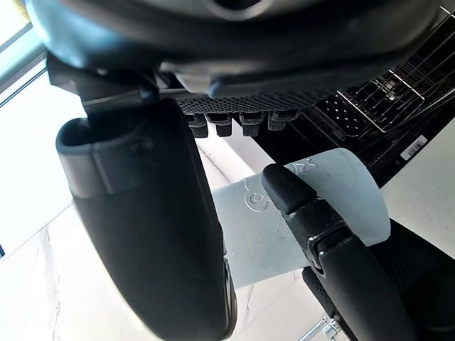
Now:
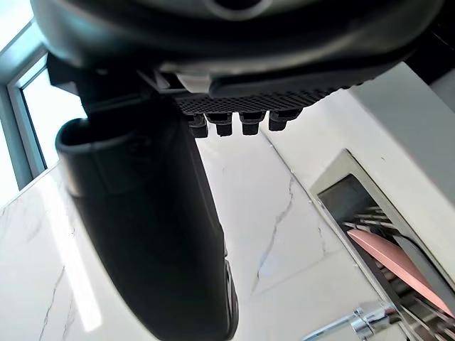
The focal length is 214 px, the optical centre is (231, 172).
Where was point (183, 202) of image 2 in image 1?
on the gripper
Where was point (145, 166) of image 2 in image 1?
on the gripper
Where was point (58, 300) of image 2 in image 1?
out of view
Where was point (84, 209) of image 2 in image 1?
on the gripper
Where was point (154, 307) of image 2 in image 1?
on the gripper
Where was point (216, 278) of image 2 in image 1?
on the gripper
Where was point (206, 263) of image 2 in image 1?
on the gripper
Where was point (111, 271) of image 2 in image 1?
on the gripper
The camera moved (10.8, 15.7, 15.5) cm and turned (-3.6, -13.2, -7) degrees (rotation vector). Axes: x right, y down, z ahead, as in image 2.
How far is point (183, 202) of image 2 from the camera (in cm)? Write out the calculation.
Same point in image 1: it moves with the camera, so can't triangulate
Depth ≈ 5.5 cm
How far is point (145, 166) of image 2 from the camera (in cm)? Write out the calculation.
Same point in image 1: it moves with the camera, so can't triangulate
Depth ≈ 4.7 cm
